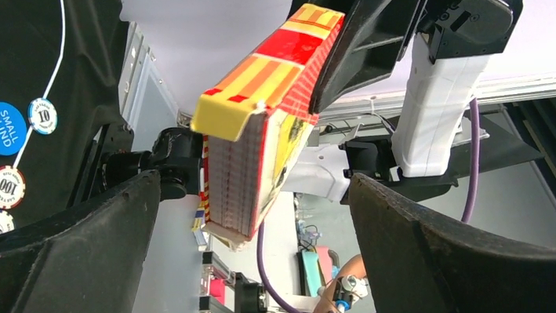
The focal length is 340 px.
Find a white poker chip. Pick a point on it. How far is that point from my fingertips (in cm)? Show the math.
Where the fingertips would meet: pixel (252, 177), depth ≈ 14.9 cm
White poker chip: pixel (43, 118), depth ≈ 37.0 cm
Forward = object depth - fingertip depth = 37.0 - 14.9 = 22.1 cm
Right of the fingertips ≈ -23.4 cm
Down from the fingertips ≈ -3.8 cm
Distance = √(forward² + right² + down²) = √(22.1² + (-23.4)² + (-3.8)²) = 32.4 cm
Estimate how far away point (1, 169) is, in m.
0.310
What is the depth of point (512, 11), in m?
0.256
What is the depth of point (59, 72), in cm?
40.7
